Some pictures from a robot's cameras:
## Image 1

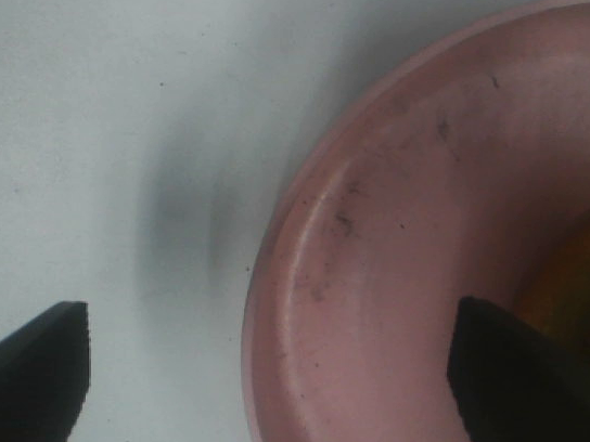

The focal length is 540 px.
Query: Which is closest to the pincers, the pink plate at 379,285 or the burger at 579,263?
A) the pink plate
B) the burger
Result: A
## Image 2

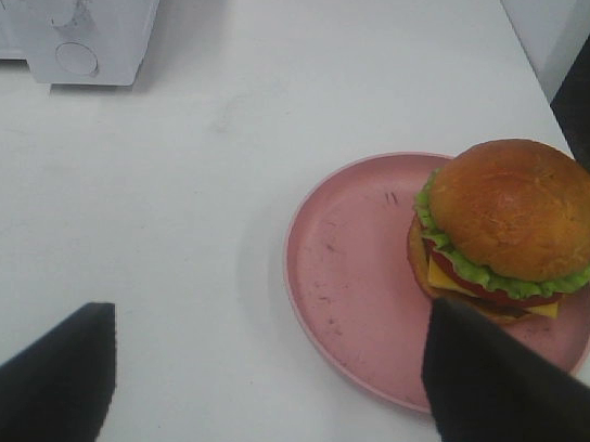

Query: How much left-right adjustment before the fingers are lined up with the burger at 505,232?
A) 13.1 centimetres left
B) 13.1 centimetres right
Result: B
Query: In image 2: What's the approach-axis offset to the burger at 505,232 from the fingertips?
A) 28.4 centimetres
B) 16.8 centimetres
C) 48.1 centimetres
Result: B
